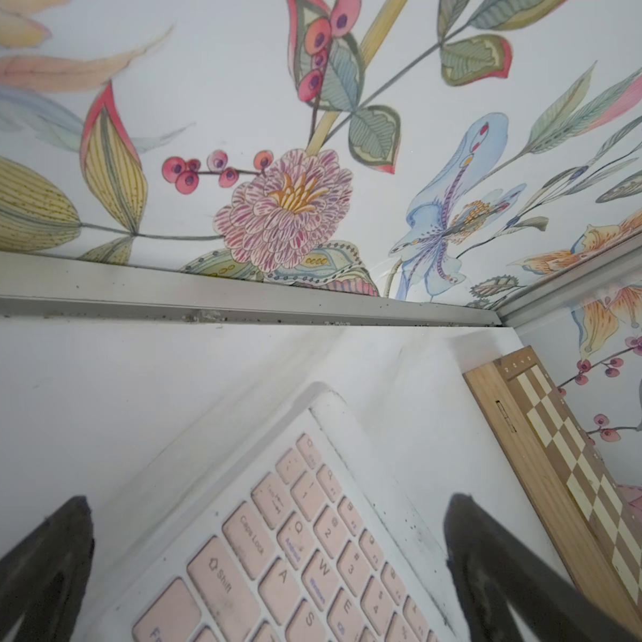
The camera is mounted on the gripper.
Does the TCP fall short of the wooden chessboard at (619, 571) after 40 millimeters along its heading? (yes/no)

yes

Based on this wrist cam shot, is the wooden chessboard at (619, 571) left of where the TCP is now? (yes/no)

no

